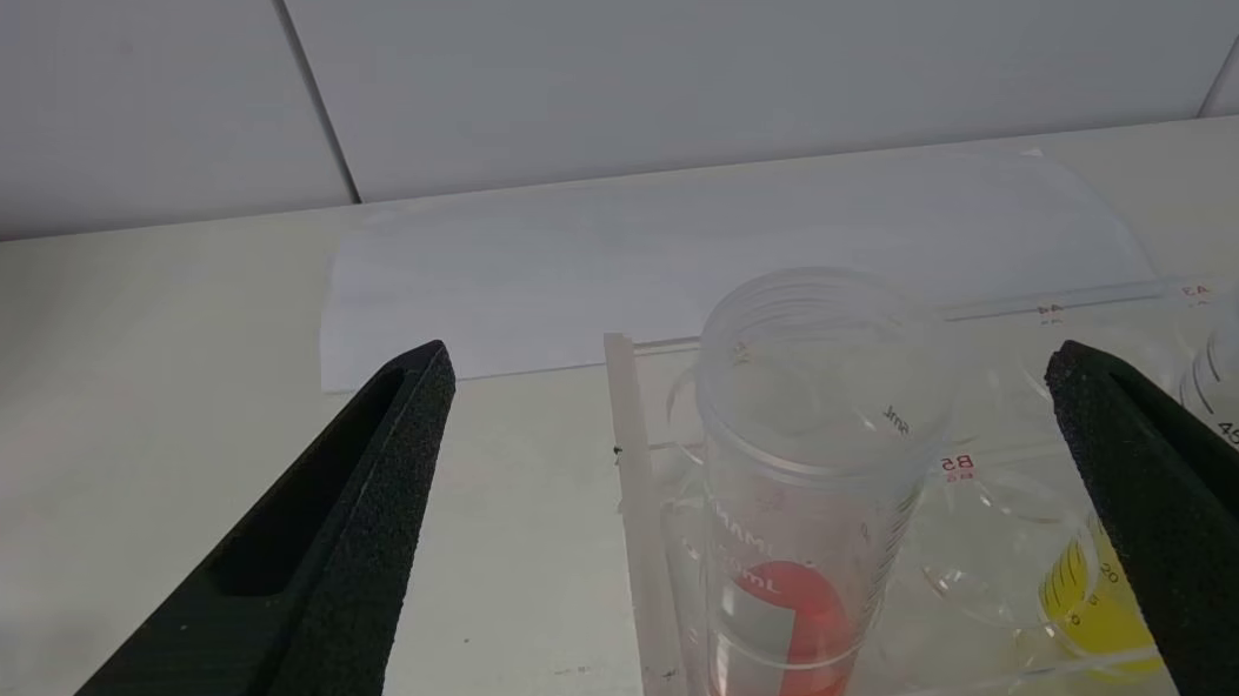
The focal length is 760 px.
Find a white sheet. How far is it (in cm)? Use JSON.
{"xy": [512, 272], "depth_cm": 29.1}
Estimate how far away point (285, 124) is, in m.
0.303
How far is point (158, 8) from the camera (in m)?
0.265
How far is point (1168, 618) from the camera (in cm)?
8.9
